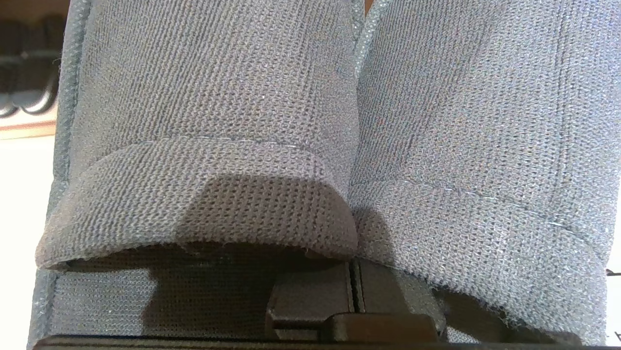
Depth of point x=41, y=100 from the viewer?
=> 73.6 centimeters
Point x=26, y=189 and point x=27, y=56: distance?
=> 32.7 centimeters
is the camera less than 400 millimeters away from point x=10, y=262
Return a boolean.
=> false
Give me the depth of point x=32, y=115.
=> 75.3 centimeters
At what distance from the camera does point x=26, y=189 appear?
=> 79.0 centimeters
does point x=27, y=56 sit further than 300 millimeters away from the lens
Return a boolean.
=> true
